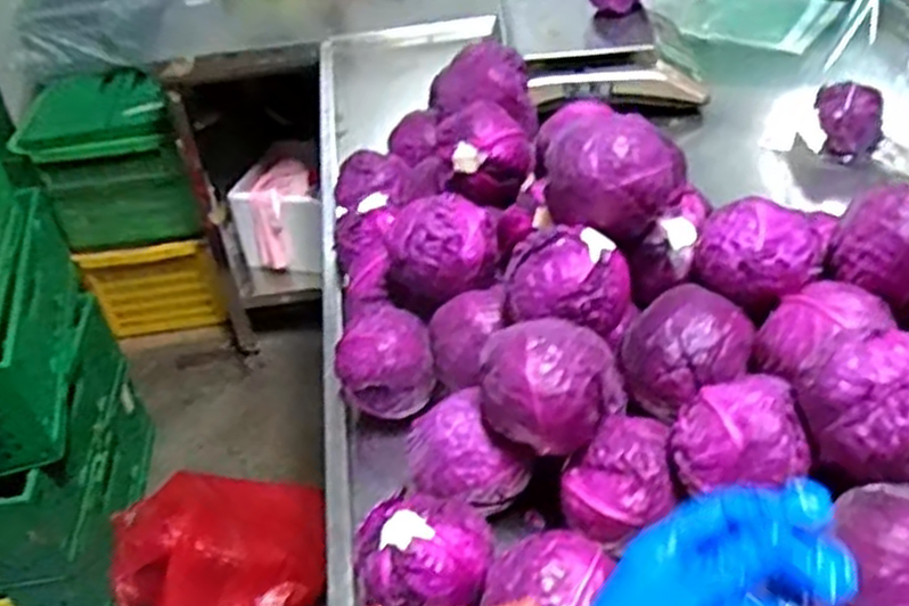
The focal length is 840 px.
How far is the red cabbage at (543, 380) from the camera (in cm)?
75.6
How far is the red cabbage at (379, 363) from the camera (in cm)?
91.7
